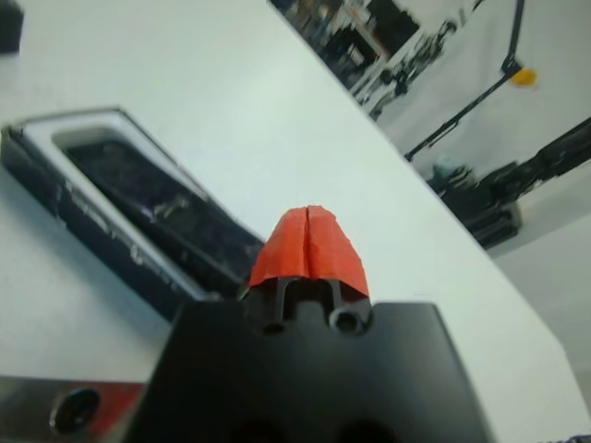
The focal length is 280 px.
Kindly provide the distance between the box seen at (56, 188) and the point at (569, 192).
347 cm
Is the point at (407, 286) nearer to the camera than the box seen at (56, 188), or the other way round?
The box seen at (56, 188)
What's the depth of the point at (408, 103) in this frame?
299 cm
